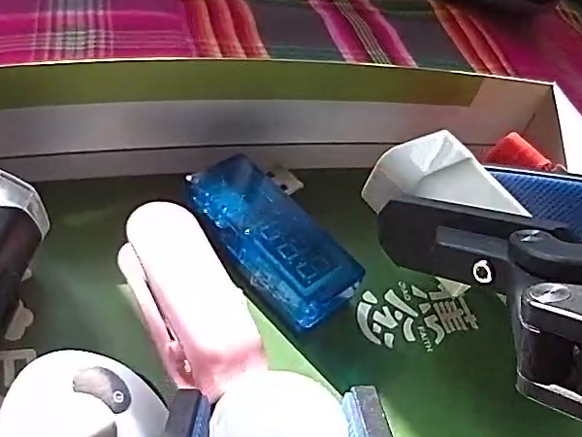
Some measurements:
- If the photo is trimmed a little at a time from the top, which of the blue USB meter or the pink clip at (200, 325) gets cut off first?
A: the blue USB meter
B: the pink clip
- A
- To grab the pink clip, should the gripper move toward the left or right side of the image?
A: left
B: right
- A
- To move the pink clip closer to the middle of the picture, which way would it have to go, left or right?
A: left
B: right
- B
